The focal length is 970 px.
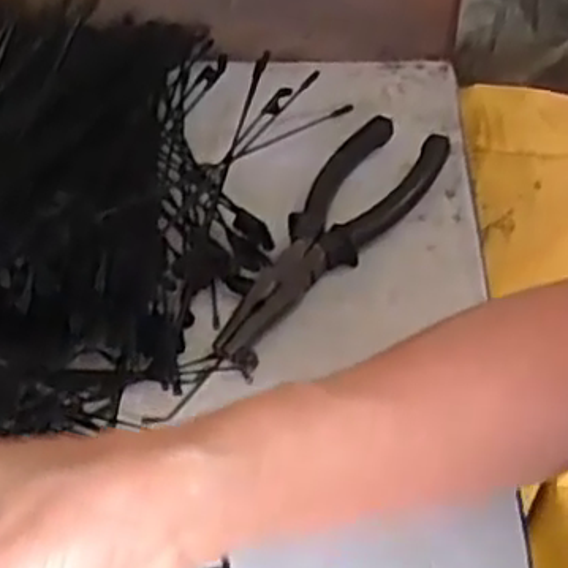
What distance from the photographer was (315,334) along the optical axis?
1.493ft

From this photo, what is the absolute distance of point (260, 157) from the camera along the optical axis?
541 mm

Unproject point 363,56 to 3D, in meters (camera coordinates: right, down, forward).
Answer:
(0.050, -0.145, 0.609)

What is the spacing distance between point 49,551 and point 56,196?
0.23m

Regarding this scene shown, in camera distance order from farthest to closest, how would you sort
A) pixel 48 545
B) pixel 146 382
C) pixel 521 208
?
pixel 521 208
pixel 146 382
pixel 48 545

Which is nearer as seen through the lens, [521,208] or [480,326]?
[480,326]

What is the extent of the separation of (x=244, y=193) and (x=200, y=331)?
0.10m

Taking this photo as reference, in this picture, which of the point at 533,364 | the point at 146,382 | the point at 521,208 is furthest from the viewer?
the point at 521,208

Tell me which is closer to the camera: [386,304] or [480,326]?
[480,326]

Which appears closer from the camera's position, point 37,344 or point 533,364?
point 533,364

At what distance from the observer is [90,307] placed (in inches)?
17.57

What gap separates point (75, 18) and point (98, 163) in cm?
13.2

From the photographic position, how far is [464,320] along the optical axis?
35.4 centimetres

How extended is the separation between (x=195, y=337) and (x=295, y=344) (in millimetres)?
51

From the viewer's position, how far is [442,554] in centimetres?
37.8

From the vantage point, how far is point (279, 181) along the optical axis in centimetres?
54.4

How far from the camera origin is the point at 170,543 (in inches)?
11.44

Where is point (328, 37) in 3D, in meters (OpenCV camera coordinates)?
(0.028, -0.154, 0.600)

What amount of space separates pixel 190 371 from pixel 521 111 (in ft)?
0.97

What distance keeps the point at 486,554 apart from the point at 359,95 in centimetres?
30.5

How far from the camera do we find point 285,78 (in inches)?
23.91

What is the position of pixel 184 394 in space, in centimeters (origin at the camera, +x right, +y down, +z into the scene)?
(-4.4, 4.9, 44.3)

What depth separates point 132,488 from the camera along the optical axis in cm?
28.2
